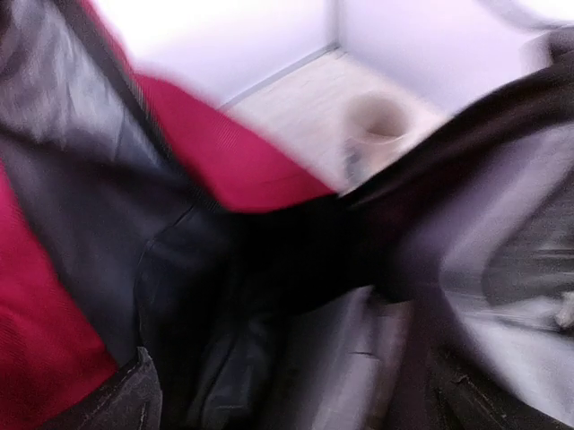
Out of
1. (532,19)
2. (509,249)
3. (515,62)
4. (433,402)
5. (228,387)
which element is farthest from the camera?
(515,62)

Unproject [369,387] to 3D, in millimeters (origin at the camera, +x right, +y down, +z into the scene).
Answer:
(48, 100, 162)

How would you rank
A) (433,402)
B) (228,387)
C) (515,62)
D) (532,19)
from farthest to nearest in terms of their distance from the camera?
(515,62) → (532,19) → (228,387) → (433,402)

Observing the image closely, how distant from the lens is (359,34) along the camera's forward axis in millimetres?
669

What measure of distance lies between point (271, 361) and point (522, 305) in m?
0.270

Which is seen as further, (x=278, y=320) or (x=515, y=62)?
(x=515, y=62)

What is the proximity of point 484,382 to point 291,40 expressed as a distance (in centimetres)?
72.0

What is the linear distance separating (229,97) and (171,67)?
0.515 ft

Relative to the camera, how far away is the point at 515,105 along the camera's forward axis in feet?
0.207

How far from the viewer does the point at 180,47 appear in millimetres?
476

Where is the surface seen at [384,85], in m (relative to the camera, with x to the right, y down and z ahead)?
(0.203, -0.274, 0.608)

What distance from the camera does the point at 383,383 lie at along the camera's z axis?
0.534ft

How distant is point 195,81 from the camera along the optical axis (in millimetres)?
545

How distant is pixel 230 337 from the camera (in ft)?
0.960

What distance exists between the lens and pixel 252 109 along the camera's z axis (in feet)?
1.964

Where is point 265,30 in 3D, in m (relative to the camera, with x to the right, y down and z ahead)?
(-0.045, -0.378, 0.569)

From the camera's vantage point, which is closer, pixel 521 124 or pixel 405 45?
pixel 521 124

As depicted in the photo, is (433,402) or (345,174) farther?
(345,174)

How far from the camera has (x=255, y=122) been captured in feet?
1.901

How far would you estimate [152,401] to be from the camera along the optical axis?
0.084 metres

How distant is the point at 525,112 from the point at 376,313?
0.152m

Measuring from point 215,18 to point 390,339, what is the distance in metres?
0.559

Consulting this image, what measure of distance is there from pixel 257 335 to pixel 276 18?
1.931 ft
